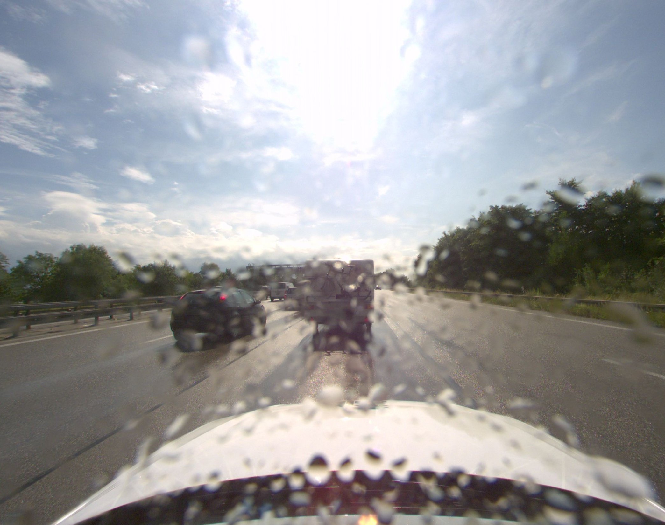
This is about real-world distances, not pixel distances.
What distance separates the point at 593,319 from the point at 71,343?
18.4m

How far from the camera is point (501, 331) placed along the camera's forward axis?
30.4 feet

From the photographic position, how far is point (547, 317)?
500 inches

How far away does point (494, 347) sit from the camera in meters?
6.86

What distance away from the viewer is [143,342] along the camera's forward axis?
9076mm

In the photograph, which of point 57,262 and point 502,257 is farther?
point 57,262

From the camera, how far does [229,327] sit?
8737 mm

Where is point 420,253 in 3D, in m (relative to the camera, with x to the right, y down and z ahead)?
(21.05, -1.97, 71.55)

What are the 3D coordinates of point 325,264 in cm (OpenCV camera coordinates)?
(-15, 8, 912)

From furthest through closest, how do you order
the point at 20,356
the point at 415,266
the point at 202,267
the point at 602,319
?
the point at 202,267
the point at 415,266
the point at 602,319
the point at 20,356

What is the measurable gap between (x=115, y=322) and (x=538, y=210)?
31.2 meters

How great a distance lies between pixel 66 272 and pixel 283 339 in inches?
1825

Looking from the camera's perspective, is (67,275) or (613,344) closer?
(613,344)

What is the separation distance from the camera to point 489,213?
1123 inches

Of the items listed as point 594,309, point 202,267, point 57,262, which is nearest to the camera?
point 594,309

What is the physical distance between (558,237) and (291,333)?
24425 millimetres

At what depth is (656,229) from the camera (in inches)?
830

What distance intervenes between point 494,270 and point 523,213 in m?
6.85

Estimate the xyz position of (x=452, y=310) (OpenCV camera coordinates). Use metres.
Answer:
(7.07, 2.76, 17.33)

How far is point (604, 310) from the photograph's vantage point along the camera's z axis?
39.6ft

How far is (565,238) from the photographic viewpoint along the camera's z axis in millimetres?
21061

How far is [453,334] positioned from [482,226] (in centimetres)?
2759

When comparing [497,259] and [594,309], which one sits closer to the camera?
[594,309]
